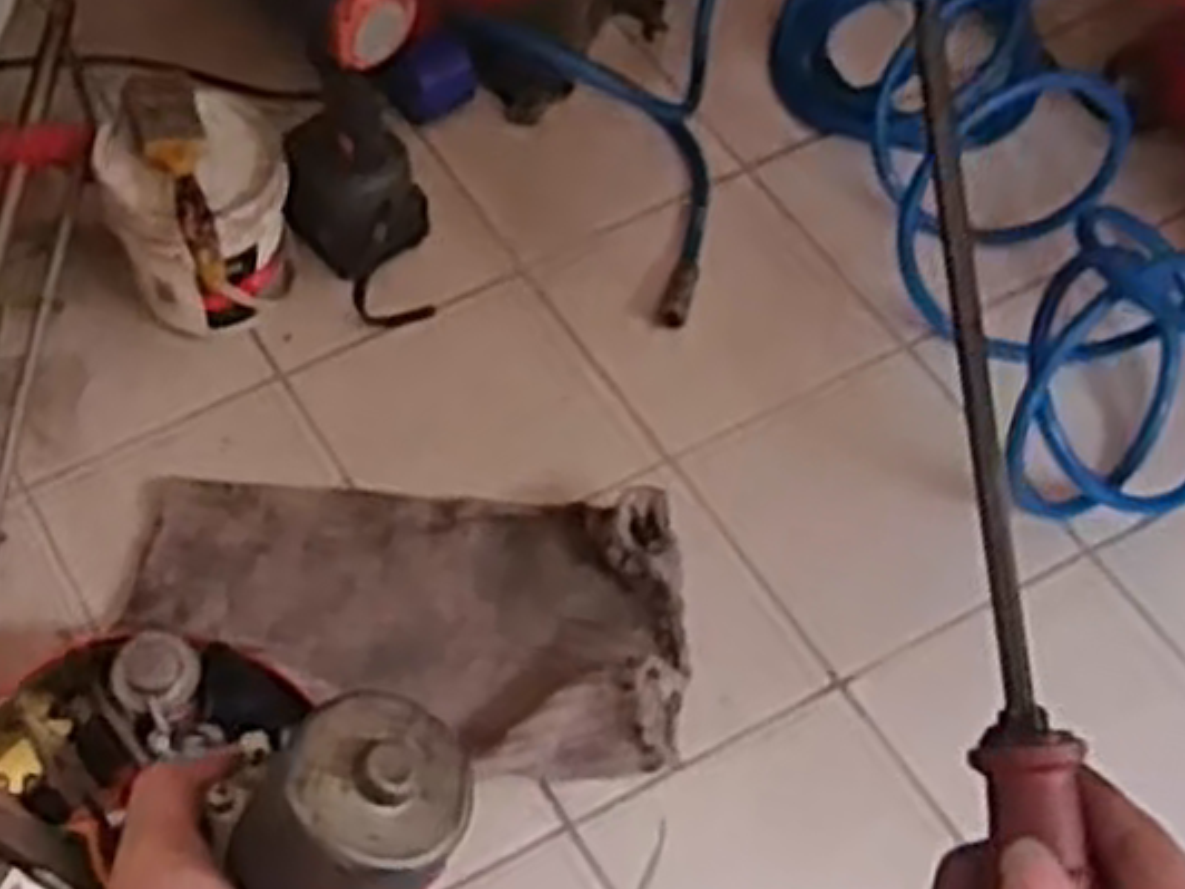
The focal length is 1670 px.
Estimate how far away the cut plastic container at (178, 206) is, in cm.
117.6
